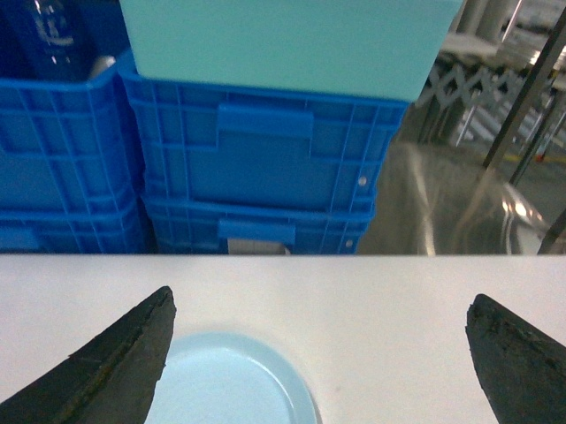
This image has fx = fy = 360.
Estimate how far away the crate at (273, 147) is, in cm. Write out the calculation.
True size ~ 29.0 cm
Edges: (138, 125), (380, 166)
Size in the image = sqrt((380 - 138)**2 + (166 - 125)**2) = 245 px
Depth = focal length * true size / size in the image = 360 * 29.0 / 245 = 42.6 cm
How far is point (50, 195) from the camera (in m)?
0.41
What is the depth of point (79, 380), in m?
0.07
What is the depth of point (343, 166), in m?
0.44
